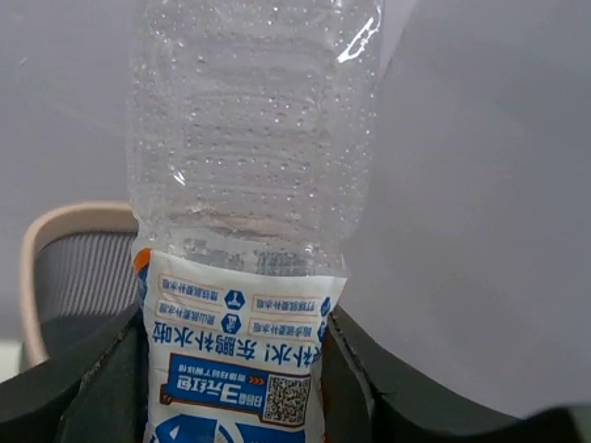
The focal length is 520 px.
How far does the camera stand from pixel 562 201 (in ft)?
1.381

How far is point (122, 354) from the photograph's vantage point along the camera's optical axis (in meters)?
0.101

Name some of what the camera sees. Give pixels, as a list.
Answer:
- clear bottle (248,169)

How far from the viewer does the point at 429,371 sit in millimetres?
501

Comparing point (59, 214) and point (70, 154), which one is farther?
point (70, 154)

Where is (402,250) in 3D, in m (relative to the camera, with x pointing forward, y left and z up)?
(0.575, -0.118, -0.033)

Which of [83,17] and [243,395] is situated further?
[83,17]

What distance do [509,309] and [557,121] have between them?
0.161m

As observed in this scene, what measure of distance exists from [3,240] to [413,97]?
53.4cm

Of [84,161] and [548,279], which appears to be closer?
[548,279]

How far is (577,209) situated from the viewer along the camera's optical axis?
16.07 inches

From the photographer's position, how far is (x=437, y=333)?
0.502m

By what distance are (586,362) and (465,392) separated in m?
0.114

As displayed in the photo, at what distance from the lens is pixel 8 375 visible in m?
0.610

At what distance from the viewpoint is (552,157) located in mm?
440

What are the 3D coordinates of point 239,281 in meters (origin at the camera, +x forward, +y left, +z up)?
(0.120, 0.013, -0.014)

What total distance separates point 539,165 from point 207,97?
376mm

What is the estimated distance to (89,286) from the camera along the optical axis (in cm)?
45.1
